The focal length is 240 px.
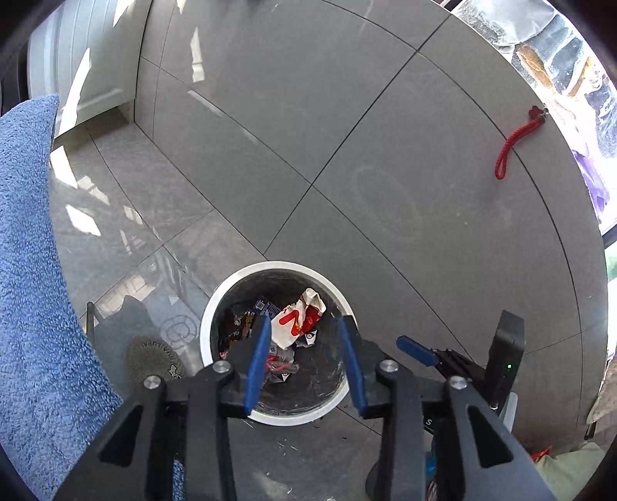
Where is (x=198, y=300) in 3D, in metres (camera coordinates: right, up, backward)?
(-0.265, -0.101, -0.537)

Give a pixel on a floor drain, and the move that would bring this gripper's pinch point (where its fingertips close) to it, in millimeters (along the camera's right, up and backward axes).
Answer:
[179, 330], offset (-297, -132, -353)

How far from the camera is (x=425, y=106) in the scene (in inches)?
9.13

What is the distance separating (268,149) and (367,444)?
0.820 metres

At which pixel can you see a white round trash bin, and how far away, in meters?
(231,284), 0.318 meters

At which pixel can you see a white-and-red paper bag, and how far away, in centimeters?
(295, 322), 40.9 centimeters

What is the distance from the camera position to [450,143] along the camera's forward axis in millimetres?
244

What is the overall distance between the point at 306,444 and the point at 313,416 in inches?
12.63

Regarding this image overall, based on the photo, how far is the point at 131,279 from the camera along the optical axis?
1.549 ft

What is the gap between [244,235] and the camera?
660mm

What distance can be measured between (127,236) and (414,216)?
670 mm

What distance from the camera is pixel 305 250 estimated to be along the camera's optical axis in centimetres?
55.3

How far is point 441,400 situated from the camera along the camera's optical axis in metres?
0.064

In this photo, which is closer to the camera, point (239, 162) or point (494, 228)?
point (494, 228)

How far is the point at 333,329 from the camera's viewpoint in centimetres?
40.7

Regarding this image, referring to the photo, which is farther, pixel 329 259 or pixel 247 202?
pixel 247 202

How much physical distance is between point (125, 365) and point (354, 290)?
571 millimetres

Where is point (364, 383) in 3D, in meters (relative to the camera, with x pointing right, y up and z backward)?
(0.021, -0.044, -0.074)

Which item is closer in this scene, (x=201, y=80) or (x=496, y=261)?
(x=496, y=261)

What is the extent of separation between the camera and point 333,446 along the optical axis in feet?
1.623

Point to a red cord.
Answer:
[512,139]
